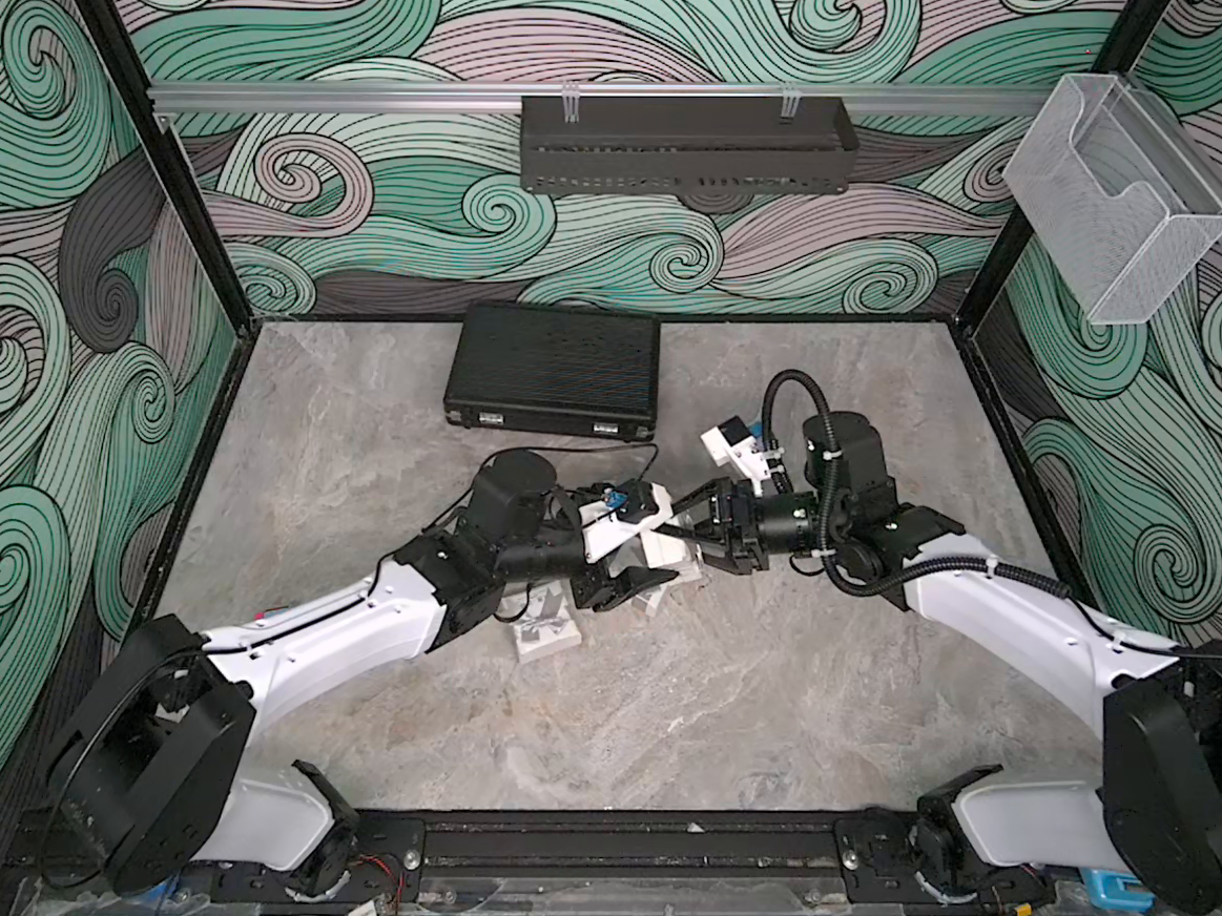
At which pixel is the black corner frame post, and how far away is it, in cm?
(235, 311), 123.7 cm
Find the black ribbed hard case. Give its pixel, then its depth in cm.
(564, 368), 116.7 cm
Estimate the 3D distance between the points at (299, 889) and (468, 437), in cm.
56.4
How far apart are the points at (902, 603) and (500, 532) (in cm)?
33.3
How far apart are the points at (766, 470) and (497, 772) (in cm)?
42.7
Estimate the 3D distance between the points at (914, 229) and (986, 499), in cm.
41.9
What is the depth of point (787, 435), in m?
1.088
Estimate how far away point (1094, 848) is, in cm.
51.1
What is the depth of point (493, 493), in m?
0.624
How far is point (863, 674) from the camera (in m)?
0.871
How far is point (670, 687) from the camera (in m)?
0.862
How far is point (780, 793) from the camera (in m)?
0.794
